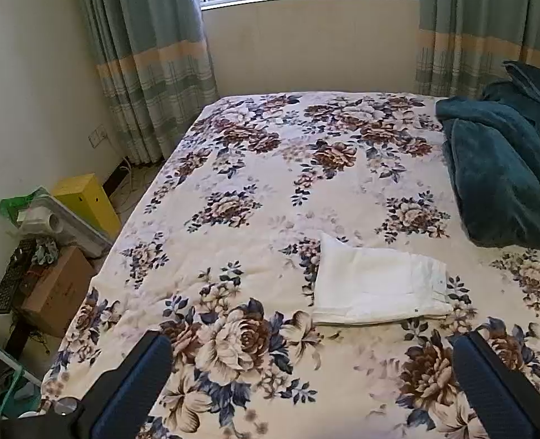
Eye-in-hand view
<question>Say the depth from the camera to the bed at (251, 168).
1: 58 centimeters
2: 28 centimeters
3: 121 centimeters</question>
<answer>3</answer>
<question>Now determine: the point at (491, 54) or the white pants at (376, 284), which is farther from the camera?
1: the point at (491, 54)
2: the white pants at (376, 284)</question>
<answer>1</answer>
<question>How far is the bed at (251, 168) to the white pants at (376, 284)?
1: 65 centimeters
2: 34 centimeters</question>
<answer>1</answer>
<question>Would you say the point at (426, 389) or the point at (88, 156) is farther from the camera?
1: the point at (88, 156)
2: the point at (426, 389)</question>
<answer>1</answer>
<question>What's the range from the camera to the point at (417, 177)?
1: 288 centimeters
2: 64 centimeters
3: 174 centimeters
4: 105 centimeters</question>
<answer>4</answer>
